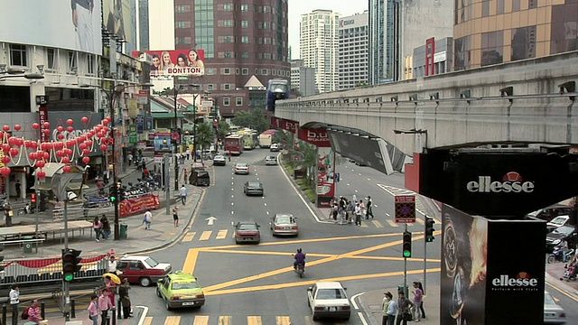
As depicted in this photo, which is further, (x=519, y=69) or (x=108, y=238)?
(x=108, y=238)

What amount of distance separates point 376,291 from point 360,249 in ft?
26.6

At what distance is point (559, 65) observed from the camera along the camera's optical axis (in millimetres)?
12641

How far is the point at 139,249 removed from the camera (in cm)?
3400

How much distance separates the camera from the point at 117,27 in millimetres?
75188

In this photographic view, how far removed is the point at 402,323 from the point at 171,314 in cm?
768

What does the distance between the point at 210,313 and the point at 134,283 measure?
538 centimetres

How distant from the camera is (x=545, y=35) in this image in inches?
1369

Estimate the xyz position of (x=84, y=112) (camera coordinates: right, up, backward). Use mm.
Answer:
(-17041, 4176, -57344)

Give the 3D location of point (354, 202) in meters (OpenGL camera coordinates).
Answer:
(4.37, -2.68, -45.97)

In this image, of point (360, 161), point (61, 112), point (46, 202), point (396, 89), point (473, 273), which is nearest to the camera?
point (473, 273)

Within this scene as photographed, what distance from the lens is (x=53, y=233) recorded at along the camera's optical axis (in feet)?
116

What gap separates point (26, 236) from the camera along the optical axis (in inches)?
1353

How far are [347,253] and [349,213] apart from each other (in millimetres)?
10000

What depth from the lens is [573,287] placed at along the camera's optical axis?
27.0 meters

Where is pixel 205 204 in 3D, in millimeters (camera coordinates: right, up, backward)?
(-6254, -3144, -51531)

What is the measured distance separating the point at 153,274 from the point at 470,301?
13720 millimetres

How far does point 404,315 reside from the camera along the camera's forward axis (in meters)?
20.9

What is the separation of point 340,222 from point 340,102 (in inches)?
357

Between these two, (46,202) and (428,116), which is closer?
(428,116)

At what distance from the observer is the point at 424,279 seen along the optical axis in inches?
1009

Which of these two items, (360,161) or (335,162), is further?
(335,162)

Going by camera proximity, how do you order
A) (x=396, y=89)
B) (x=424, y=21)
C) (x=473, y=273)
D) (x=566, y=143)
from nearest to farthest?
(x=566, y=143)
(x=473, y=273)
(x=396, y=89)
(x=424, y=21)
